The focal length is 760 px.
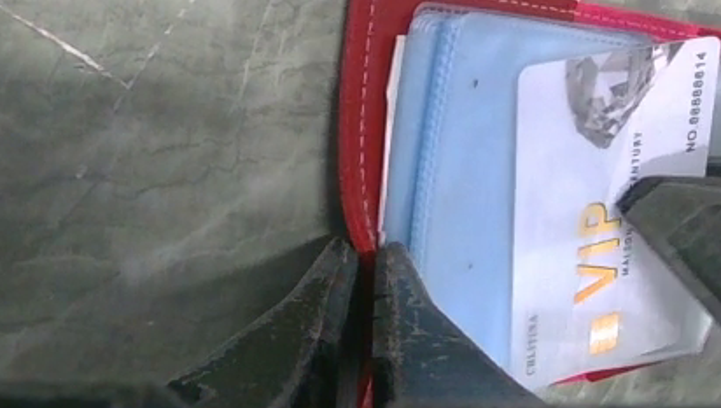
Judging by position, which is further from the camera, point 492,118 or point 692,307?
point 692,307

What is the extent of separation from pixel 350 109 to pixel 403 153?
0.01m

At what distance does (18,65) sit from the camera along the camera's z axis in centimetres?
11.0

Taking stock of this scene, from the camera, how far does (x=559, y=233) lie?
6.73 inches

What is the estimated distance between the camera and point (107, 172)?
0.12 meters

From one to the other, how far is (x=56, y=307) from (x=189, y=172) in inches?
1.21

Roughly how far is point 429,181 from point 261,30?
0.04 metres

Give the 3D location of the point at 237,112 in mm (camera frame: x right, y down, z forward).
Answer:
(-21, -16, 132)

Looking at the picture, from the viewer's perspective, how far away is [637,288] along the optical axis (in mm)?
189

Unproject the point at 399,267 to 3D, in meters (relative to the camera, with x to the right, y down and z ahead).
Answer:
(0.007, 0.010, 0.128)

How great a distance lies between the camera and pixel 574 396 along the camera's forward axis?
22.7 centimetres

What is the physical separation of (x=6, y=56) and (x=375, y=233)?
2.93 inches

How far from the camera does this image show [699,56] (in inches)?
6.59

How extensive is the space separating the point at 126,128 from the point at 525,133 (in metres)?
0.08

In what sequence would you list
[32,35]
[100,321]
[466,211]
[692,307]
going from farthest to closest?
[692,307] → [466,211] → [100,321] → [32,35]

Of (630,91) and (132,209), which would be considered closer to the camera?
(132,209)

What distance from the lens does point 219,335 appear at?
149mm

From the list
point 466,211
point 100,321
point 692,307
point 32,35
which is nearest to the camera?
point 32,35

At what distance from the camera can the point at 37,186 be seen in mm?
119

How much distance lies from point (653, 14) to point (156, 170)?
127mm

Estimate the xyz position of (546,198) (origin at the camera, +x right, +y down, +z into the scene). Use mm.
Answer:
(41, -1, 166)

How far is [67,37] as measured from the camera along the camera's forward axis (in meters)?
0.11

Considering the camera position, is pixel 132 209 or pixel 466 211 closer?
pixel 132 209
